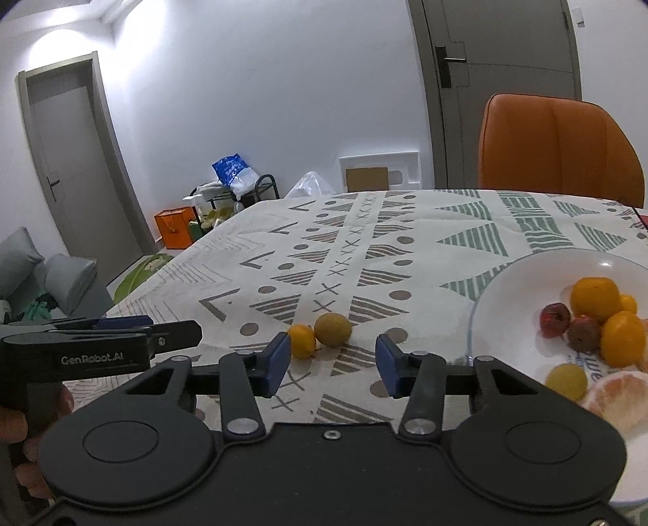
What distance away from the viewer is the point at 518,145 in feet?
1.745

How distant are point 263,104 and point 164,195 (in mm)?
1301

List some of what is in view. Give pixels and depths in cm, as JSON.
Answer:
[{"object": "white plate", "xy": [510, 283], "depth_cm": 18.8}, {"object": "brownish-green fruit", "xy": [332, 330], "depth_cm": 21.4}]

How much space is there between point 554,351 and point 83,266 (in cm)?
168.9

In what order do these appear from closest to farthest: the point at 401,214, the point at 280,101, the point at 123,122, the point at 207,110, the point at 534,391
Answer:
the point at 534,391, the point at 401,214, the point at 280,101, the point at 207,110, the point at 123,122

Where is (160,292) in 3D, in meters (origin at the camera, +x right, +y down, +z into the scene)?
(-0.217, 0.032, 0.336)

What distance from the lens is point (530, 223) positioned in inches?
11.98

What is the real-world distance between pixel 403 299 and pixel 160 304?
27.0cm

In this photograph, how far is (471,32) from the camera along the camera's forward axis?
3.426 ft

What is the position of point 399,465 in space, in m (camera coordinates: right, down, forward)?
(0.012, 0.036, 0.045)

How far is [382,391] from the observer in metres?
0.179

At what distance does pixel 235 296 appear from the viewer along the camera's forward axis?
290 mm

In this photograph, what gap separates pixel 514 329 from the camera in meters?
0.173

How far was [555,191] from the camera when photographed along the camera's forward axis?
0.559 meters

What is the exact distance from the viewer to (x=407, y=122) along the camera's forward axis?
1.451 metres

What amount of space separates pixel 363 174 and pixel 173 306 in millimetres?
1493

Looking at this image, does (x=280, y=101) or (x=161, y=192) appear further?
(x=161, y=192)

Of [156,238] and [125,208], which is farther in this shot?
[156,238]
